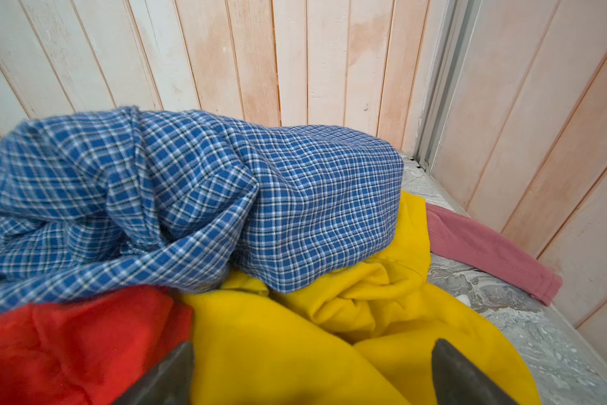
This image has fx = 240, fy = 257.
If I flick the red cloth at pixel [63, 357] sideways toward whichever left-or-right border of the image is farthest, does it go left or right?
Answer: right
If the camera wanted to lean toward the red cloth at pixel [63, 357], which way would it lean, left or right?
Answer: left
